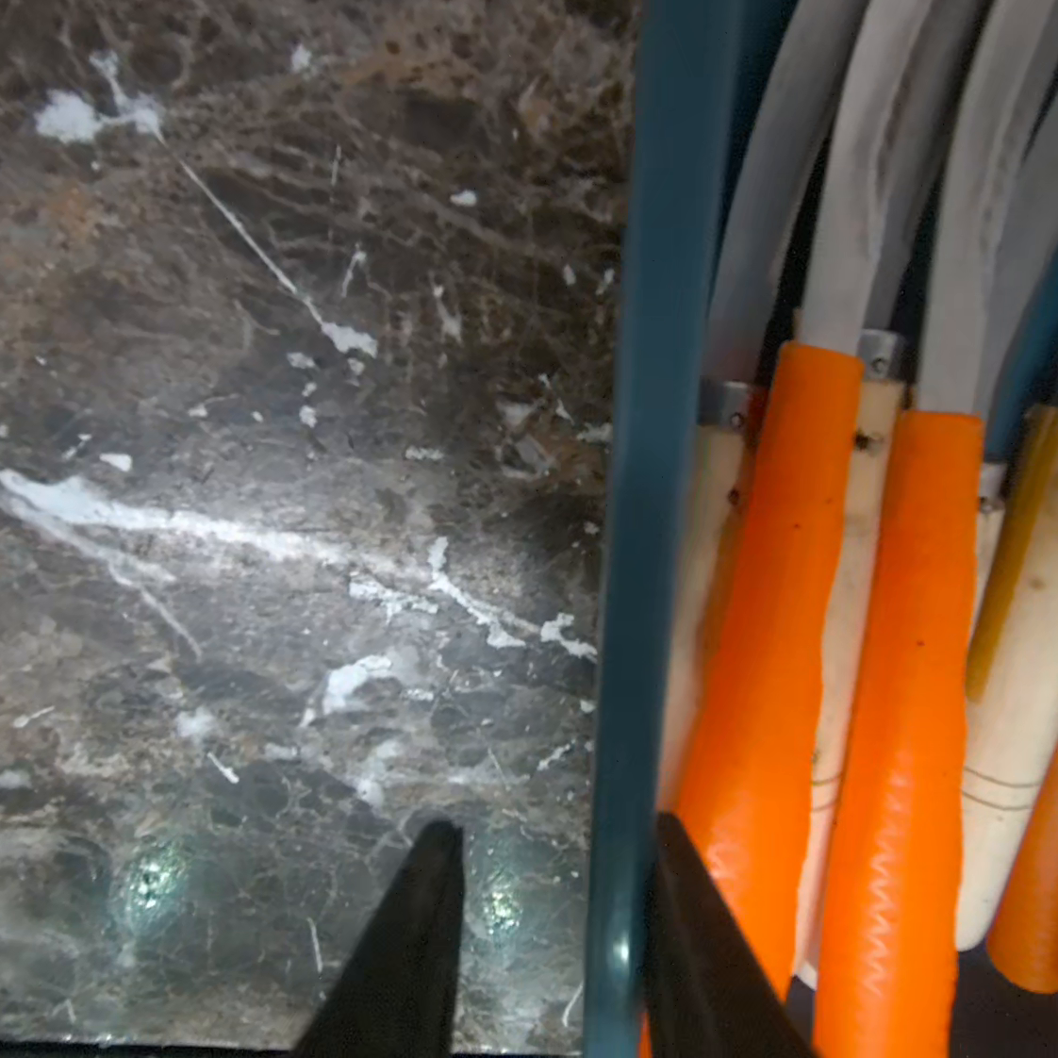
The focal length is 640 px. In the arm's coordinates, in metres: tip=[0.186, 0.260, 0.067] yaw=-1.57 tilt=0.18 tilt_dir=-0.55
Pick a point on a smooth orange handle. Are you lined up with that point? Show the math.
Smooth orange handle: pixel (895, 843)
Spot straight below the gripper: (554, 851)
Offset right in the image: about 0.066 m
Offset up in the image: about -0.018 m
Image right, in the arm's axes = (cos(yaw), sin(yaw)) = (cos(-1.57), sin(-1.57)) = (0.001, -1.000)
Image up, in the arm's axes = (-sin(yaw), cos(yaw)) = (1.000, 0.001)
Move = offset right * image right + offset up * image up = 0.066 * (0.001, -1.000) + (-0.018) * (1.000, 0.001) = (-0.018, -0.066) m
Target = tip + move = (0.186, 0.260) + (-0.018, -0.066) = (0.168, 0.194) m
Length of the move = sqrt((-0.018)^2 + (-0.066)^2) = 0.068 m
Lined up (within 0.02 m)? 0.068 >= 0.02, so no
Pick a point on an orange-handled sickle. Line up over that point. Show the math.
Orange-handled sickle: pixel (744, 785)
Spot straight below the gripper: (554, 851)
Offset right in the image: about 0.034 m
Offset up in the image: about -0.001 m
Image right, in the arm's axes = (cos(yaw), sin(yaw)) = (cos(-1.57), sin(-1.57)) = (0.001, -1.000)
Image up, in the arm's axes = (-sin(yaw), cos(yaw)) = (1.000, 0.001)
Move = offset right * image right + offset up * image up = 0.034 * (0.001, -1.000) + (-0.001) * (1.000, 0.001) = (-0.001, -0.034) m
Target = tip + move = (0.186, 0.260) + (-0.001, -0.034) = (0.185, 0.226) m
Length of the move = sqrt((-0.001)^2 + (-0.034)^2) = 0.034 m
Lined up before moving (within 0.02 m)? 0.034 >= 0.02, so no
